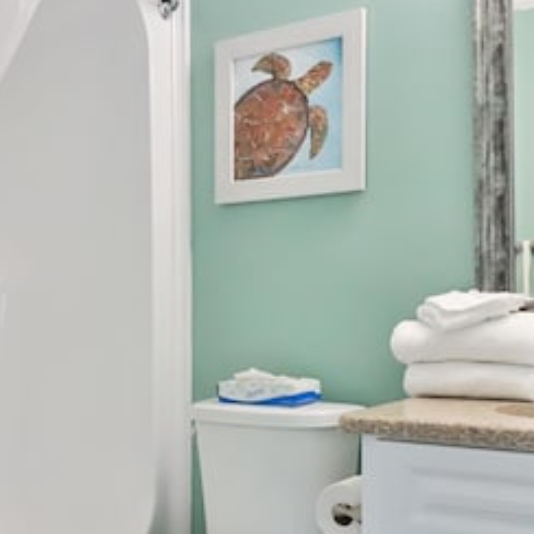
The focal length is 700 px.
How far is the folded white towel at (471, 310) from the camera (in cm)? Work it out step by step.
Edges: (417, 320), (523, 296)
Actual size ≈ 22.9 cm
Size in pixels = √((523 - 417)² + (320 - 296)²) = 109 px
Distance = focal length × actual size / size in pixels = 700 × 22.9 / 109 = 147.1 cm
